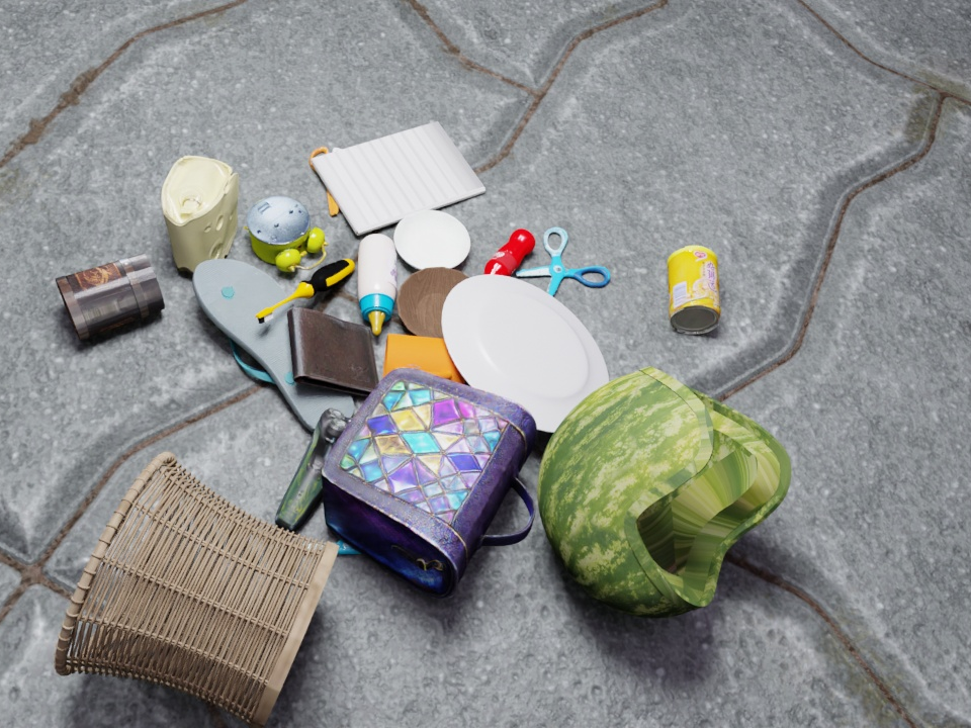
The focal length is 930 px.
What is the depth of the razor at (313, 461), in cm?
106.2
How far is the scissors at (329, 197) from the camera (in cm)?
131.3
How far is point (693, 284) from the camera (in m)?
1.220
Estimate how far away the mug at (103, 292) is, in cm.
115.0
